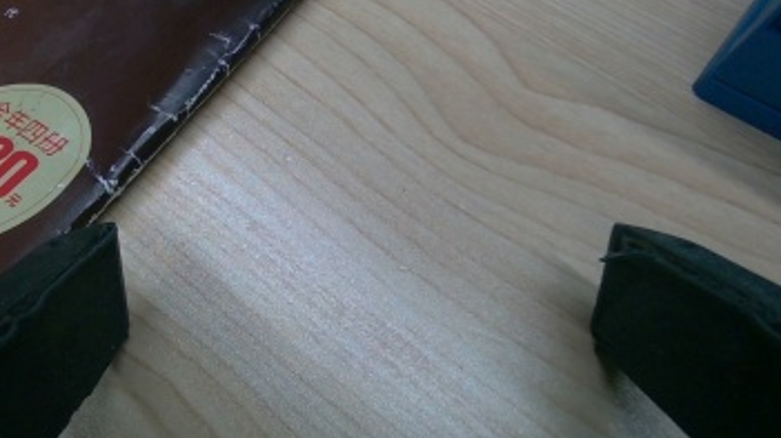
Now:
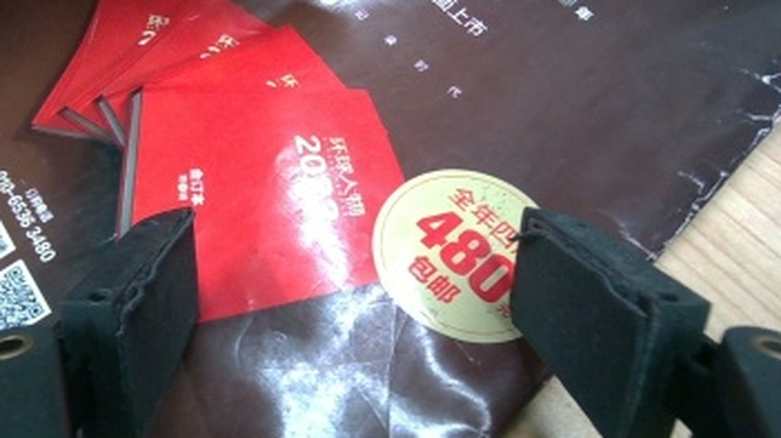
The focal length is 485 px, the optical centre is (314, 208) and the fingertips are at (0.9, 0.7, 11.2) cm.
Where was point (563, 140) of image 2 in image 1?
[112, 33]
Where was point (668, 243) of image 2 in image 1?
[191, 101]
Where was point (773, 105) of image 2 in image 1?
out of view
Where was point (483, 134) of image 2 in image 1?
[34, 46]
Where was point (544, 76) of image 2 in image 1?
out of view
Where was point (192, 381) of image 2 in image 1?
out of view
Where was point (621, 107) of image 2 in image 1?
out of view
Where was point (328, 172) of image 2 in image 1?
out of view
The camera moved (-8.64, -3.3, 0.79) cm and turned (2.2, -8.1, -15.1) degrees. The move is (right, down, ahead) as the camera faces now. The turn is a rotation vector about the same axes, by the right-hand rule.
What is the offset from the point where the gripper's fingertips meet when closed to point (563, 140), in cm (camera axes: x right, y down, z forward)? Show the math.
Same point in image 1: (112, 33)
Lens distortion: small
Without the rotation = (112, 33) rotated by (-2.2, 8.1, 15.1) degrees = (236, 25)
Disparity in x = 236 - 563 = -327 px
Pixels from centre = 236 - 314 = -78 px
Depth = (focal length * move right - pixels from centre * move ahead) / disparity = (485 * (-8.64) - (-78) * 0.79) / (-327) = (-4190.4 - (-61.62)) / (-327) = -4128.78 / (-327) = 12.6 cm
Right of the camera = (x - centre x) * depth / focal length = (563 - 314) * 12.6 / 485 = 6.5 cm
Down from the camera = (y - centre y) * depth / focal length = (140 - 208) * 12.6 / 485 = -1.8 cm
Offset = (right, down, depth) - fingertips = (6.5, -1.8, 12.6) - (0.9, 0.7, 11.2) = (5.6, -2.5, 1.4) cm
Between the fingers? no
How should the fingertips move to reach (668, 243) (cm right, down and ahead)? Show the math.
Same point in image 1: (191, 101)
Lens distortion: small
Without the rotation = (191, 101) rotated by (-2.2, 8.1, 15.1) degrees = (290, 104)
Disparity in x = 290 - 668 = -378 px
Pixels from centre = 290 - 314 = -24 px
Depth = (focal length * move right - pixels from centre * move ahead) / disparity = (485 * (-8.64) - (-24) * 0.79) / (-378) = (-4190.4 - (-18.96)) / (-378) = -4171.44 / (-378) = 11.0 cm
Right of the camera = (x - centre x) * depth / focal length = (668 - 314) * 11.0 / 485 = 8.0 cm
Down from the camera = (y - centre y) * depth / focal length = (243 - 208) * 11.0 / 485 = 0.8 cm
Offset = (right, down, depth) - fingertips = (8.0, 0.8, 11.0) - (0.9, 0.7, 11.2) = (7.1, 0.1, -0.2) cm
Between the fingers? no
